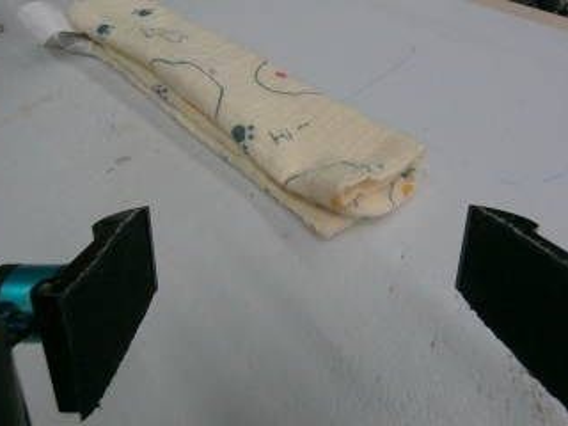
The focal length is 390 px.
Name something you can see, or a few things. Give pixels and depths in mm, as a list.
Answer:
- tag [43, 20]: 298 mm
- cloth [245, 98]: 221 mm

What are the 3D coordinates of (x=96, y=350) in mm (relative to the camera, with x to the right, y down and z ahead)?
(-35, 26, 70)

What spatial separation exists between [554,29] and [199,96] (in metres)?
0.30

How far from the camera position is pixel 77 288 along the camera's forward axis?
0.07 metres

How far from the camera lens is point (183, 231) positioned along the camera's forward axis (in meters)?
0.19

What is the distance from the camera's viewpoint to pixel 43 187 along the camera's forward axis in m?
0.21

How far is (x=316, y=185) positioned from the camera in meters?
0.18

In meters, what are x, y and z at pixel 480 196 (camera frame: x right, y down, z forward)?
(0.104, -0.009, 0.209)

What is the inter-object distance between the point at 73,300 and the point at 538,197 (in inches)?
8.82

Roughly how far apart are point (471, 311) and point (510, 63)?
0.22m

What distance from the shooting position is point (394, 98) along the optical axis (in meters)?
0.27

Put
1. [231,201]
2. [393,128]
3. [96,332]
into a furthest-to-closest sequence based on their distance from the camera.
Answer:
[393,128], [231,201], [96,332]

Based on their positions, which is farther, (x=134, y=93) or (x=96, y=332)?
(x=134, y=93)

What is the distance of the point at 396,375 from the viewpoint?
14.9 centimetres

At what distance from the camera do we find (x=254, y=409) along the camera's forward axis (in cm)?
14.0

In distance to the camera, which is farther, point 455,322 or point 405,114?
point 405,114

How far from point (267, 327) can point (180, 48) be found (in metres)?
0.19

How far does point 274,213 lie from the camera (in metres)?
0.20
